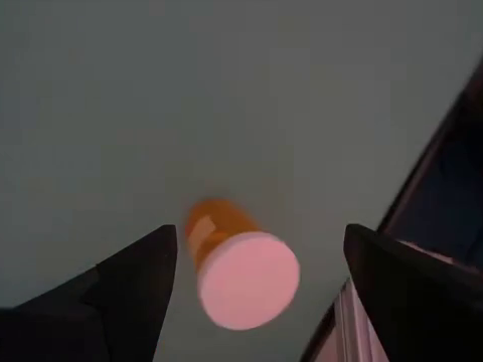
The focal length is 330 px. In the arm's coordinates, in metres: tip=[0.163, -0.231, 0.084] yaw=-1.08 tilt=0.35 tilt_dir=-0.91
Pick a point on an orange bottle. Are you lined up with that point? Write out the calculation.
Orange bottle: at (234, 266)
Going straight down, the gripper lands at: (194, 172)
Error right in the picture ≈ 0.002 m
Error up in the picture ≈ -0.027 m
Picture right, in the arm's axes = (cos(yaw), sin(yaw)) = (cos(-1.08), sin(-1.08)) = (0.471, -0.882)
Picture up, in the arm's axes = (-sin(yaw), cos(yaw)) = (0.882, 0.471)
Move = error right × picture right + error up × picture up = 0.002 × (0.471, -0.882) + (-0.027) × (0.882, 0.471) = (-0.023, -0.014) m
Goal = tip + move = (0.163, -0.231) + (-0.023, -0.014) = (0.140, -0.245) m
Distance to move = √((-0.023)² + (-0.014)²) = 0.027 m
Lined up (within 0.02 m)? 0.027 ≥ 0.02, so no
